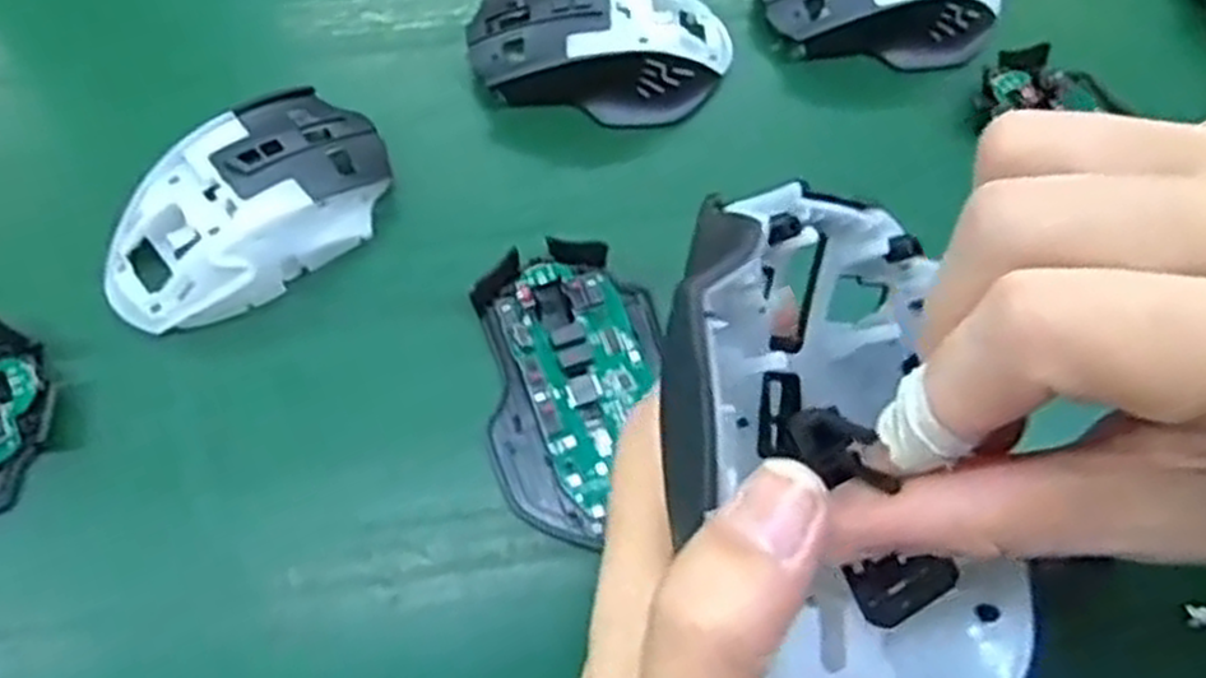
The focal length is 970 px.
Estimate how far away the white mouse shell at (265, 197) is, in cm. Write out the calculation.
Endpoints: (104, 294), (375, 126)
Actual size ~ 12.5 cm
Size in pixels = sqrt((375 - 104)**2 + (294 - 126)**2) = 319 px
Depth = focal length * actual size / size in pixels = 970 * 12.5 / 319 = 38.0 cm
